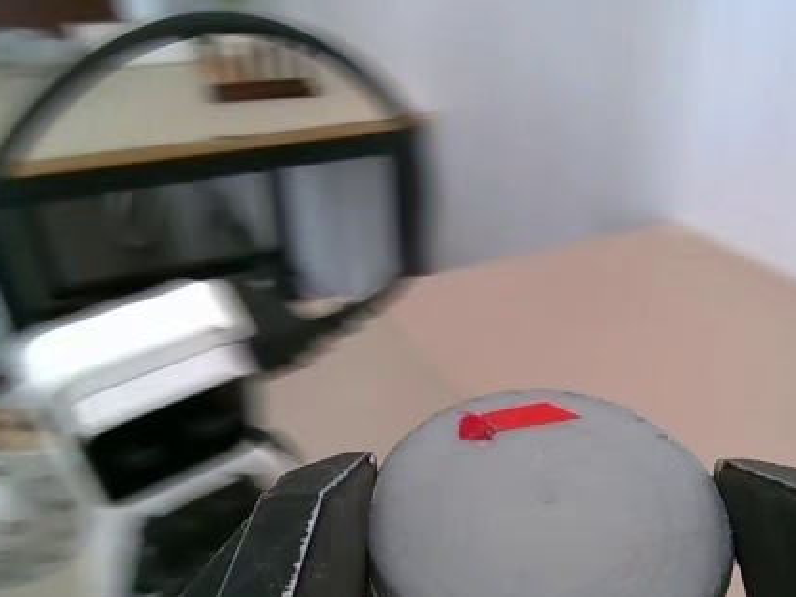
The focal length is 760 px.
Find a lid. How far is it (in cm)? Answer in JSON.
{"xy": [548, 544], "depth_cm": 9.2}
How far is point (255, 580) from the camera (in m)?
0.07
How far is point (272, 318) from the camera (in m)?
0.18
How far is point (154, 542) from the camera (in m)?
0.18
